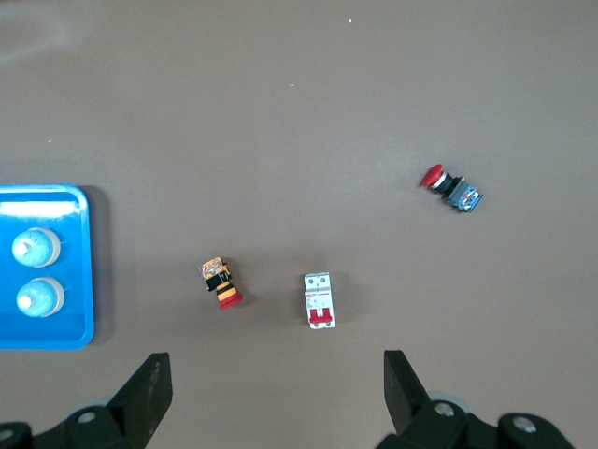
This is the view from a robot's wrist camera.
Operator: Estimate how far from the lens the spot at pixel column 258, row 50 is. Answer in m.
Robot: 0.550 metres, roughly.
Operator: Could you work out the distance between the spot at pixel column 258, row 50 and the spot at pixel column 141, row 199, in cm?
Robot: Around 29.7 centimetres.
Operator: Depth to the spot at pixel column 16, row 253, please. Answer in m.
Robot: About 0.552 metres from the camera.
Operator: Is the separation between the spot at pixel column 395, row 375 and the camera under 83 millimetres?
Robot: no
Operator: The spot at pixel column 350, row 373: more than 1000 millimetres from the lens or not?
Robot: no
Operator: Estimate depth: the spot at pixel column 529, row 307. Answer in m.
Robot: Depth: 0.541 metres.
